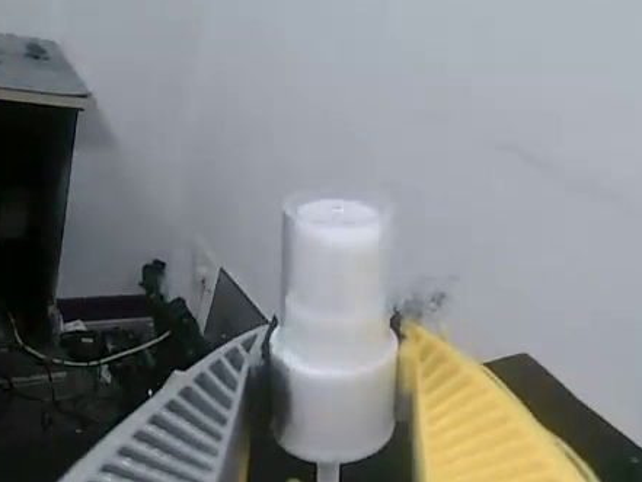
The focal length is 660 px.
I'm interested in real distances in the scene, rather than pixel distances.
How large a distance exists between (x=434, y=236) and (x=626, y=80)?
15.12 inches

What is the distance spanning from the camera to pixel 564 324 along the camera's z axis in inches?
32.63

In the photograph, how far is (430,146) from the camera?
1020 millimetres

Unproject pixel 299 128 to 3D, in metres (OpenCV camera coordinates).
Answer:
(-0.044, -0.228, 1.343)

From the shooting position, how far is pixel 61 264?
1.886 m

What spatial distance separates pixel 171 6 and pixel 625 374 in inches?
54.07

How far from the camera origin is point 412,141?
105.3 centimetres

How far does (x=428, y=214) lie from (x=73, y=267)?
47.87 inches

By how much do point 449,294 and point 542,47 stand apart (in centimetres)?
38.7

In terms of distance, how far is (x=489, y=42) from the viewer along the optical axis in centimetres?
89.5

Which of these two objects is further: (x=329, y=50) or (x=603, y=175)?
(x=329, y=50)

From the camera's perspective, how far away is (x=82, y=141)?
5.794 feet

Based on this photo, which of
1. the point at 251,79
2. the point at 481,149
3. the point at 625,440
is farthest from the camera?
the point at 251,79

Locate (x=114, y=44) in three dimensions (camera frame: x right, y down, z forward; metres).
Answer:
(-0.515, -0.492, 1.680)

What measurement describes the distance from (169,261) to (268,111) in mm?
682

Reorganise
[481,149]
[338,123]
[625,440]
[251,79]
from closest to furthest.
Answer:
[625,440] < [481,149] < [338,123] < [251,79]

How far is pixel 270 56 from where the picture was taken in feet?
4.688

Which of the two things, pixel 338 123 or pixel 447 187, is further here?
pixel 338 123

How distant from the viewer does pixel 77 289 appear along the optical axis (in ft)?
6.299

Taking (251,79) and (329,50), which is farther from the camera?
(251,79)

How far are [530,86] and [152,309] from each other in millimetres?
1414

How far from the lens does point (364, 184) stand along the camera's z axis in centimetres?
117.1

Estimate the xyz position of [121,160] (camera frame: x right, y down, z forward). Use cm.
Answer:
(-53.1, -21.5, 180.2)
